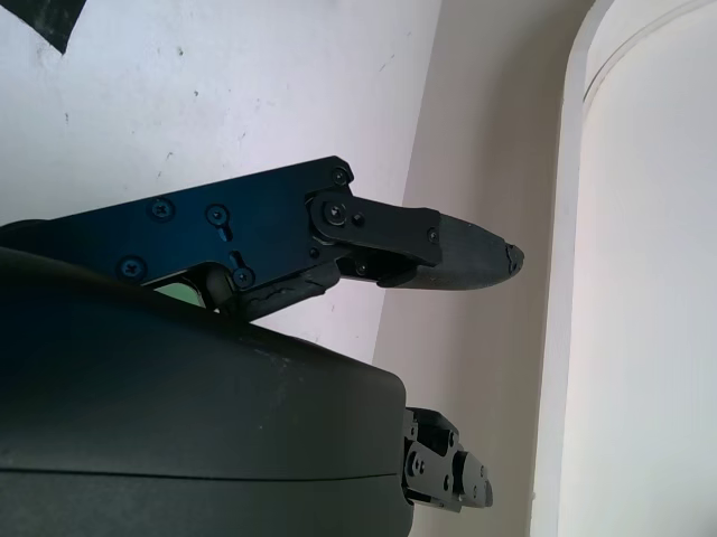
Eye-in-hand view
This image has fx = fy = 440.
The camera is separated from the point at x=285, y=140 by 40 centimetres.
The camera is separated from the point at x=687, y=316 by 66 centimetres.
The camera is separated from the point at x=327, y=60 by 46 centimetres.
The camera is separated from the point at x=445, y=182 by 77 centimetres.
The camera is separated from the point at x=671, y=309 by 67 centimetres.
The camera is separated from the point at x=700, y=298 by 66 centimetres.
